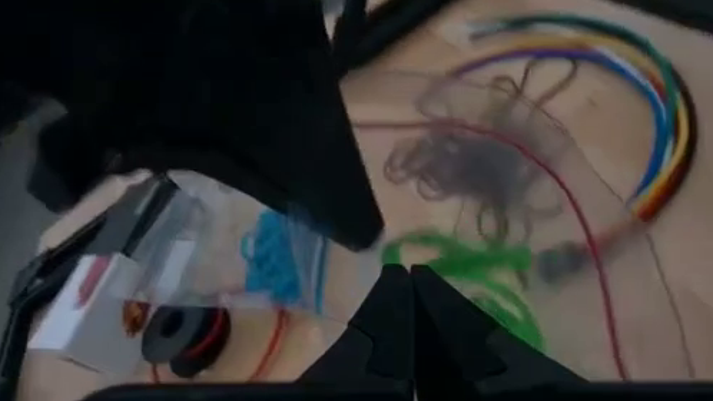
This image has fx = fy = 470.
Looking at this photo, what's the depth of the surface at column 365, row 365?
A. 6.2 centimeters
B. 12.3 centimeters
A
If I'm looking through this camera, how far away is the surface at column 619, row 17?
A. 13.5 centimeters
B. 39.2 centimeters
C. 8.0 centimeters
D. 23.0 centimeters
B
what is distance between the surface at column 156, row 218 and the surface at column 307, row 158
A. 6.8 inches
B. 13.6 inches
B
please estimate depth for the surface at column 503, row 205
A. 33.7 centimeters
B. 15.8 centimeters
A
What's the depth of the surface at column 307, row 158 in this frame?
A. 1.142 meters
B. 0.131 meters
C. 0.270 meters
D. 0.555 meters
B
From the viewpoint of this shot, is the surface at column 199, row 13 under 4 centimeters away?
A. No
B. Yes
A
